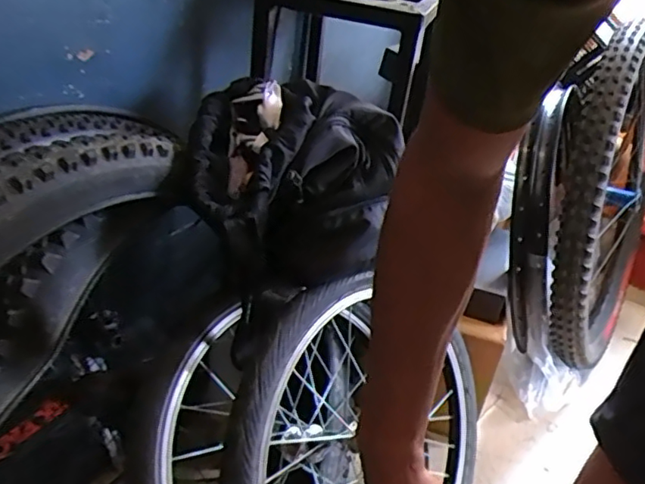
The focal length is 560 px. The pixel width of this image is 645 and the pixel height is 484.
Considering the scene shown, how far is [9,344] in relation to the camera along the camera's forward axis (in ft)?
1.800

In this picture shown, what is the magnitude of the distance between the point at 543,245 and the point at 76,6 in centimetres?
80.5

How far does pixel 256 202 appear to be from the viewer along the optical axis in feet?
2.019

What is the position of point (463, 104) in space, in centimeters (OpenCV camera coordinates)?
(8.2, -8.0, 32.0)

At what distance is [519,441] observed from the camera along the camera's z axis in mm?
1070

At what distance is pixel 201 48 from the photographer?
0.882 m

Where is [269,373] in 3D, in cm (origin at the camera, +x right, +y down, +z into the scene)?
(-5.7, 14.4, 62.5)

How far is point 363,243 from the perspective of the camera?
26.26 inches

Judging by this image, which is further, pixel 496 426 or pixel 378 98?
pixel 378 98

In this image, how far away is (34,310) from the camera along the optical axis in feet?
1.804

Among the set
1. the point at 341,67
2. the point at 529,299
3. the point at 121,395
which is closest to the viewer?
the point at 121,395

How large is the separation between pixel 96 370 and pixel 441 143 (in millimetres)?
575

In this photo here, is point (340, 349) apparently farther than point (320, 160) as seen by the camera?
Yes

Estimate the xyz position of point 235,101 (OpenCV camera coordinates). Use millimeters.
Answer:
(-115, -189, 746)

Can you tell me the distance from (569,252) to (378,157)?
0.414 m

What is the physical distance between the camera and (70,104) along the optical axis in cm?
69.4

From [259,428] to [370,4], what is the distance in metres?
0.603

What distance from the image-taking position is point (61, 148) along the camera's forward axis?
0.538 metres

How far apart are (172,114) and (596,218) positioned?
27.49 inches

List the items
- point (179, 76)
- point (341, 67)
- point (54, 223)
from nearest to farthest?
point (54, 223) < point (179, 76) < point (341, 67)

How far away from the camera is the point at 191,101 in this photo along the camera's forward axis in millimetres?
923

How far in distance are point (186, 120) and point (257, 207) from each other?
387mm

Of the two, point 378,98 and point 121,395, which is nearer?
point 121,395
